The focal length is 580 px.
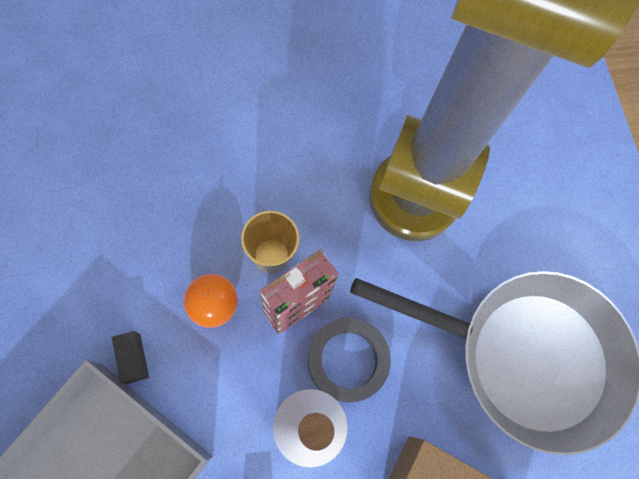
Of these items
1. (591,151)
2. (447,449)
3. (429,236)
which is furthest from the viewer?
(591,151)

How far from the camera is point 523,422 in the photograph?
0.781 meters

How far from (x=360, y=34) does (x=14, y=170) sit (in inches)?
22.54

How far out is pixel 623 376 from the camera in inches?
30.93

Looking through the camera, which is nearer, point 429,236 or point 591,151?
point 429,236

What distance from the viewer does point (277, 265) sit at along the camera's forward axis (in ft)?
2.413

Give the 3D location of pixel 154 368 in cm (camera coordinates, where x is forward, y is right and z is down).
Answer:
(77.6, -22.2, 17.4)

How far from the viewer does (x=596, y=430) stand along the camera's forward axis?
0.761m

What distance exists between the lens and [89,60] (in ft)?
2.956

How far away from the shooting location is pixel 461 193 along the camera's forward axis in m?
0.709

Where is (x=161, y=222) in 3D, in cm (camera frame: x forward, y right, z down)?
(83.4, -22.9, -2.5)

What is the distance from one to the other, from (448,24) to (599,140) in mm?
308

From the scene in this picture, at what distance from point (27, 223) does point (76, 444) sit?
1.034ft

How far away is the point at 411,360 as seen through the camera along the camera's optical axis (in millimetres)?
800

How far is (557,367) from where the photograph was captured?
80.5 cm

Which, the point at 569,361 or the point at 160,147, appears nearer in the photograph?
the point at 569,361

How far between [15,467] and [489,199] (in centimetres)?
74.6

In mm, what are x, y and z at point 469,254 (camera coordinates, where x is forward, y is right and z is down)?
(849, 221, 21)

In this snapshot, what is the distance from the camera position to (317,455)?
1.820 feet

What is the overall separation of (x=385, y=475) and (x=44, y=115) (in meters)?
0.715

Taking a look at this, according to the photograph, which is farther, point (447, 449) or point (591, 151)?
point (591, 151)

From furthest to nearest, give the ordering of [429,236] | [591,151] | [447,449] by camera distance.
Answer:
[591,151] > [429,236] > [447,449]

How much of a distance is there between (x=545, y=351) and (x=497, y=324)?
0.076 metres
